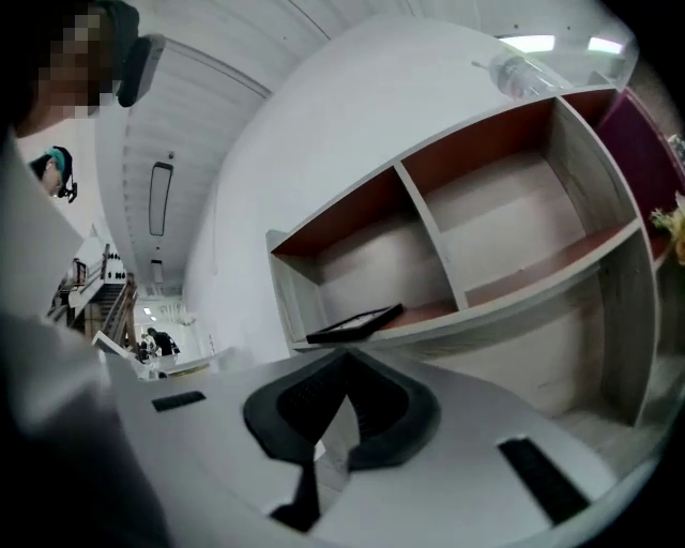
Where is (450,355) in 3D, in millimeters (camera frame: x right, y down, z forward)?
(196, 160, 255)

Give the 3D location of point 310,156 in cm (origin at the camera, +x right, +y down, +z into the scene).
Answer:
(-12.2, -39.6, 48.4)

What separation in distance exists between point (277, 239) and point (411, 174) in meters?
0.318

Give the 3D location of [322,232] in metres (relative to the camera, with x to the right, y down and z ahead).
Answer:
(-0.050, -0.082, 0.334)

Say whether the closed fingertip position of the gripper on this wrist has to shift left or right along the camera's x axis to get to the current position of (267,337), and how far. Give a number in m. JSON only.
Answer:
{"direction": "left", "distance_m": 0.320}

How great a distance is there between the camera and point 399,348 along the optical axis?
12.13 inches

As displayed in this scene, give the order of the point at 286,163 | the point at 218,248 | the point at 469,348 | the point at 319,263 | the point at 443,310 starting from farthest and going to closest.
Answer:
the point at 218,248, the point at 286,163, the point at 319,263, the point at 469,348, the point at 443,310

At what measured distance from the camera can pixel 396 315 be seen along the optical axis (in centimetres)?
27.3

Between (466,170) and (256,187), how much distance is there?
0.855 metres

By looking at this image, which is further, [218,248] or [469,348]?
[218,248]

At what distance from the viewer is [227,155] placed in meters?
1.210

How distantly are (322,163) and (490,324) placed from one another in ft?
1.936

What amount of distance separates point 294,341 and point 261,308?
404 millimetres

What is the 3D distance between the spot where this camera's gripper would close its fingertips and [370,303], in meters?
0.255

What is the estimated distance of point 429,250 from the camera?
0.950 feet

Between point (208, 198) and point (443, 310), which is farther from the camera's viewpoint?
point (208, 198)

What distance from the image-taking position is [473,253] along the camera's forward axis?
245 mm

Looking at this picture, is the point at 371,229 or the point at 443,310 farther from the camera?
the point at 371,229

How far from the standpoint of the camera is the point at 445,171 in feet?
0.748

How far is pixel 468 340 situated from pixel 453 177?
0.997 feet

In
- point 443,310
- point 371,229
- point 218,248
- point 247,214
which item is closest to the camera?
point 443,310

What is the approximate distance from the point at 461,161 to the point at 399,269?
230 millimetres

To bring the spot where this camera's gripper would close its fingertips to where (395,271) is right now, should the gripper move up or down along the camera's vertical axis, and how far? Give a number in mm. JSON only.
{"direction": "up", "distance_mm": 53}

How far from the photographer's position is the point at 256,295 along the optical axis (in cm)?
64.9

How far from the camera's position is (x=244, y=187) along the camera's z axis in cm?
79.5

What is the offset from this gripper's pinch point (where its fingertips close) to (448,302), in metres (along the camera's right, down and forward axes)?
(0.166, -0.005, 0.117)

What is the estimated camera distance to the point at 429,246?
0.289m
